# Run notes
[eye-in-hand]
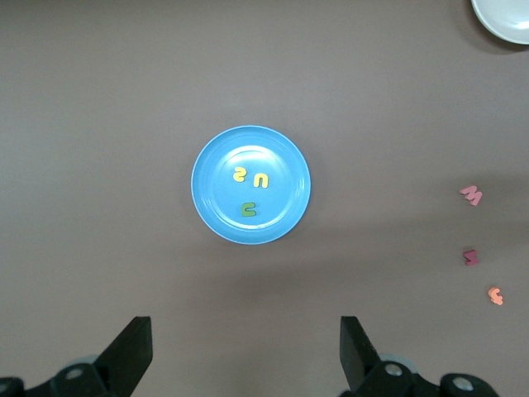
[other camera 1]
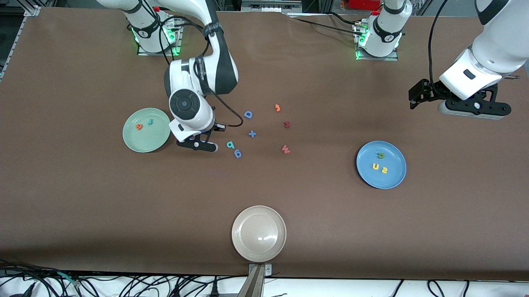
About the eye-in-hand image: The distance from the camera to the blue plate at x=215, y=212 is 54.9 cm.
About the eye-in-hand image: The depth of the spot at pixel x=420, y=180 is 54.7 cm.
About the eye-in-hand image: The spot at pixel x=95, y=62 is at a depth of 53.5 cm.
